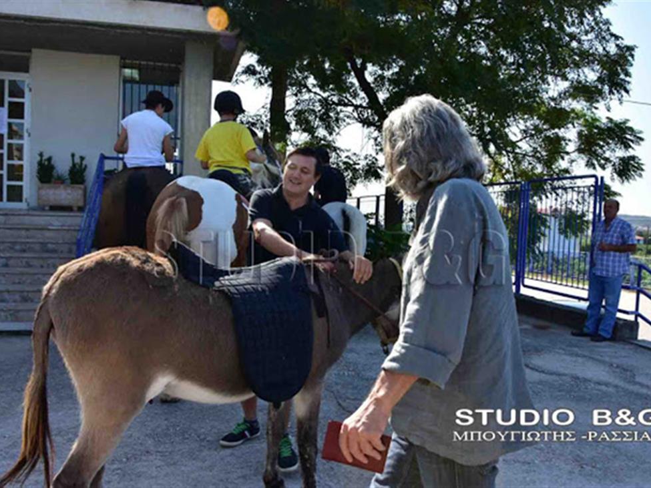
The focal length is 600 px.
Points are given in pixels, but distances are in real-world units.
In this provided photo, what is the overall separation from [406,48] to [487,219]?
8126 millimetres

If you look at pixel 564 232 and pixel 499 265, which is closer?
pixel 499 265

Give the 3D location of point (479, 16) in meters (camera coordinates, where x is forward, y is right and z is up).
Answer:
(11.18, 2.88, 4.25)

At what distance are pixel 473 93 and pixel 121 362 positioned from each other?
27.0 feet

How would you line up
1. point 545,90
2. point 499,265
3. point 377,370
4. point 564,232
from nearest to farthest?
point 499,265
point 377,370
point 564,232
point 545,90

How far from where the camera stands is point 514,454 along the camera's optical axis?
418cm

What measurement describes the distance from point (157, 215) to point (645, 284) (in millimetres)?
18713

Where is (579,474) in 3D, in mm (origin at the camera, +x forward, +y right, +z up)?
(3884, 1652, -1500)

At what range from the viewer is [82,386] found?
8.36 feet

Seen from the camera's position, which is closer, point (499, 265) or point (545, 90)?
point (499, 265)

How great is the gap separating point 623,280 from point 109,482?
808 cm

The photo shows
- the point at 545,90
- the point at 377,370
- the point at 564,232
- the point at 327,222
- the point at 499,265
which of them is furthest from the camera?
the point at 545,90

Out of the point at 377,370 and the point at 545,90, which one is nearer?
the point at 377,370

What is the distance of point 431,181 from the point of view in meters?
1.78

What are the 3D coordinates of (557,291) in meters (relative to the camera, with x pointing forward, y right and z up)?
(10.05, 3.89, -0.80)

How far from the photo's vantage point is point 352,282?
346 cm

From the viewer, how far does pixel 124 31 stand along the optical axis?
9.65 metres

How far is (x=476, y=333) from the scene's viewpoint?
1.71 meters

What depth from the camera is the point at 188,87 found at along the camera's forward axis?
9.75m

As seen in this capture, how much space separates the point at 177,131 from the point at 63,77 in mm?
2220

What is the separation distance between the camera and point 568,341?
8387 millimetres

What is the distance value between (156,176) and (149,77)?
6143mm

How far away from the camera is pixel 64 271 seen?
2.65 metres
